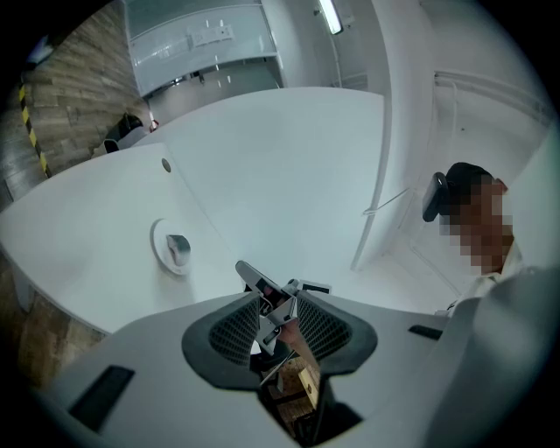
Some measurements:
Q: Which is nearer to the camera, would you say: point (209, 155) or point (221, 240)?
A: point (209, 155)
Q: farther from camera: point (248, 169) than point (336, 241)?
A: no
Q: Where in the image do you see the plate, and how far from the camera (in centimetres)? (Use None if it's out of view.)
A: (161, 255), 25.4 cm
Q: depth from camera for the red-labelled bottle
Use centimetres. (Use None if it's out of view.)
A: None
